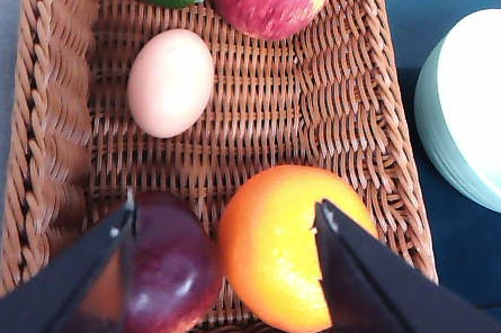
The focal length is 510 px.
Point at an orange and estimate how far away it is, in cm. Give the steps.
Position in the image: (266, 234)
Edges: (254, 311), (327, 171)
Size in pixels = sqrt((327 - 254)^2 + (311 - 171)^2) = 158 px
Actual size: about 7.3 cm
Depth = focal length * actual size / size in pixels = 510 * 7.3 / 158 = 23.6 cm
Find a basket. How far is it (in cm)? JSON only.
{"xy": [311, 99], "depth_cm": 32.1}
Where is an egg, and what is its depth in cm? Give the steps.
Position in the image: (170, 82)
Edges: (170, 30), (170, 136)
Size in pixels = 136 - 30 = 106 px
Actual size: about 5.6 cm
Depth = focal length * actual size / size in pixels = 510 * 5.6 / 106 = 26.9 cm
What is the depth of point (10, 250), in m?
0.195
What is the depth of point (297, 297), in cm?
22.5
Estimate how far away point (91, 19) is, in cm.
29.2
